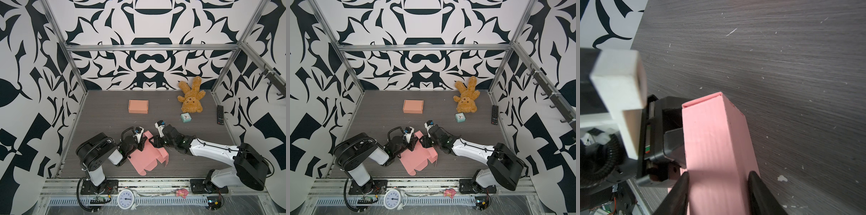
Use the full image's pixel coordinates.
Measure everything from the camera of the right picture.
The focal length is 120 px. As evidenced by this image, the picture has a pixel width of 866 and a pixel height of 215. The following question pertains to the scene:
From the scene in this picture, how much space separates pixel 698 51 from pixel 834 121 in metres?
0.260

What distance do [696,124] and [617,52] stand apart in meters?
0.067

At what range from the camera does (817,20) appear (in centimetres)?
16.9

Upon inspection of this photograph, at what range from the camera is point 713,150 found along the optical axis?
0.084 metres

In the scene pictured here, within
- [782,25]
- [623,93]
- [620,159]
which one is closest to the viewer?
[623,93]

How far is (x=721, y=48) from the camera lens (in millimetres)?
239

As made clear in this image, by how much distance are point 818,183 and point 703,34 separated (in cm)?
31.0

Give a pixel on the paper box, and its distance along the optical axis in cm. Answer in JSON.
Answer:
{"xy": [710, 130], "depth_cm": 9.0}

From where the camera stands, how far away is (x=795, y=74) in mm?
169

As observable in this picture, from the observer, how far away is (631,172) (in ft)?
0.460

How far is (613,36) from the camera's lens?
1.492 feet

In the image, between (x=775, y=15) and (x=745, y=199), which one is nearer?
(x=745, y=199)

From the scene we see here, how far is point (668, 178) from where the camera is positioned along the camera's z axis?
0.413ft

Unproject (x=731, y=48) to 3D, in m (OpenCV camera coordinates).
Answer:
(0.015, -0.104, 0.228)

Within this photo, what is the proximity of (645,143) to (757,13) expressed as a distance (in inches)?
10.02

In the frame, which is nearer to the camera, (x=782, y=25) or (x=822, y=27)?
(x=822, y=27)

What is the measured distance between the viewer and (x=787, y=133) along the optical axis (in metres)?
0.159

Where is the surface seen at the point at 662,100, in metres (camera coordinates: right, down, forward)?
(-0.077, -0.008, 0.149)
